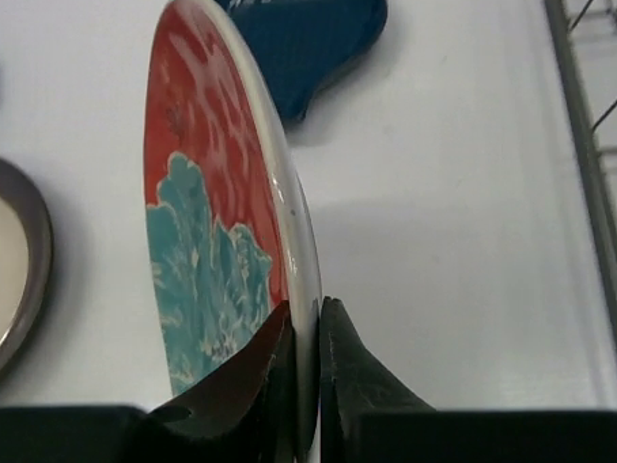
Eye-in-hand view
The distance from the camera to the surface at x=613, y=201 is 327 millimetres.
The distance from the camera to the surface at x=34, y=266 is 377 millimetres.
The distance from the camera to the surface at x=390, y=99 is 396 millimetres.
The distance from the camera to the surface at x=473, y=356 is 308 millimetres.
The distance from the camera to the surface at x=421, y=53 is 408 millimetres.
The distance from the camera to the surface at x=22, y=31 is 522 millimetres.
